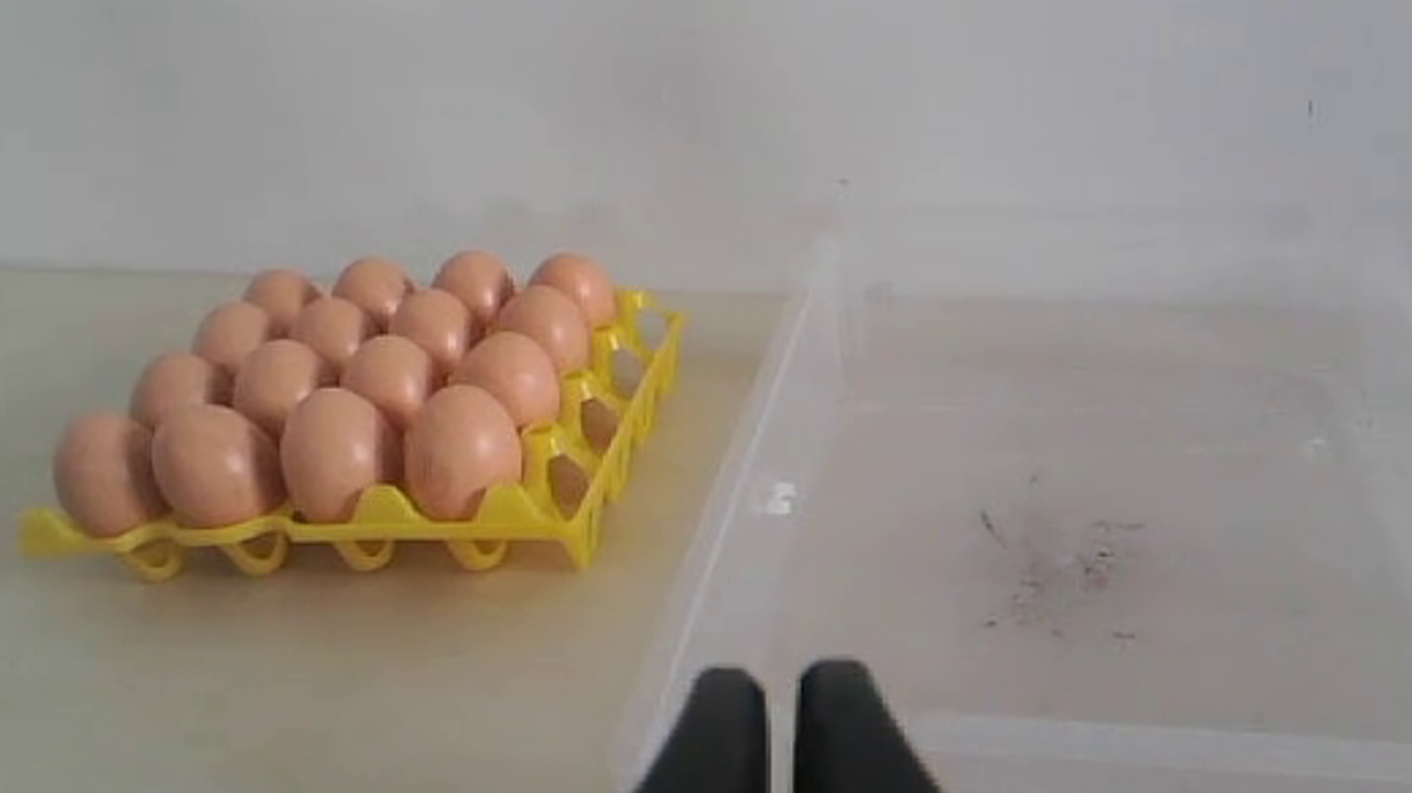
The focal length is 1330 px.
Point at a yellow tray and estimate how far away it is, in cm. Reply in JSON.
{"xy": [519, 511], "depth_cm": 51.4}
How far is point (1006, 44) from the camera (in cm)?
65.4
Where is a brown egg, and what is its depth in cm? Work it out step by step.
Location: (465, 446)
Edges: (408, 490), (506, 413)
Size in pixels = √((506 − 408)² + (490 − 413)²) = 125 px
Real size ≈ 4.8 cm
Depth = focal length × real size / size in pixels = 1330 × 4.8 / 125 = 51.1 cm
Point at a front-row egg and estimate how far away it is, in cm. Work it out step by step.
Location: (506, 365)
Edges: (475, 347), (557, 405)
Size in pixels = √((557 − 475)² + (405 − 347)²) = 100 px
Real size ≈ 4.3 cm
Depth = focal length × real size / size in pixels = 1330 × 4.3 / 100 = 57.2 cm
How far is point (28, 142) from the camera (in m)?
0.88
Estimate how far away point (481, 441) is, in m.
0.53
